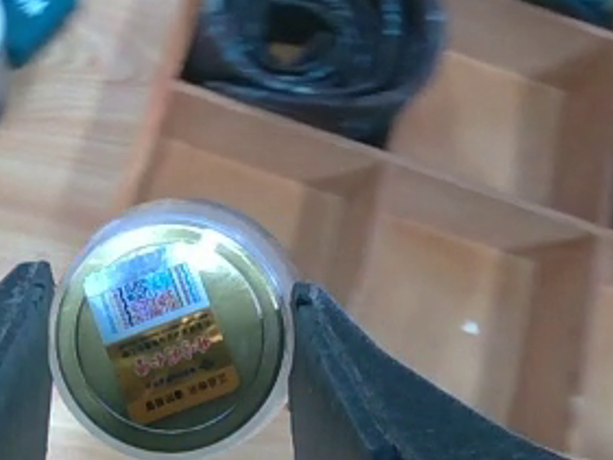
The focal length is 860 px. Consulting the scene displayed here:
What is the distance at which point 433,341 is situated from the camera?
342 mm

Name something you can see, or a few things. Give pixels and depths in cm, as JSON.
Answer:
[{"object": "wooden tray", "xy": [481, 110], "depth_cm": 37.9}]

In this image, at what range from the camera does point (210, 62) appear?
0.946ft

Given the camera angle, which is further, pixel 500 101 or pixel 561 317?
pixel 500 101

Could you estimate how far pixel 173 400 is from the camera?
132 millimetres

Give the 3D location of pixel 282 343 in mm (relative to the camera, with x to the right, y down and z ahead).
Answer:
(-4, 18, 135)

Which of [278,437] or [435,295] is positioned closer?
[278,437]

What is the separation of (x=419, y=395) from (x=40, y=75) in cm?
27.2

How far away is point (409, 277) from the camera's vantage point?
0.347m

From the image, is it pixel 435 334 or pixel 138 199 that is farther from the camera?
pixel 435 334

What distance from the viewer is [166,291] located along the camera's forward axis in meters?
0.132

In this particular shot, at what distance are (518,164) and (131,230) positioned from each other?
27.1 cm

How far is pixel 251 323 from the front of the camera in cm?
13.4

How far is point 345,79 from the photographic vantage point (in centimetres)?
31.7

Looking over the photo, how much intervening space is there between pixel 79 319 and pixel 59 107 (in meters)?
0.217

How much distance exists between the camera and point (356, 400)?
0.306 ft

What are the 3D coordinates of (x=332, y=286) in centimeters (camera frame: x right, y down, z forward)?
(0.9, 2.1, 32.9)

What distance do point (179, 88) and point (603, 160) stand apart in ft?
0.536
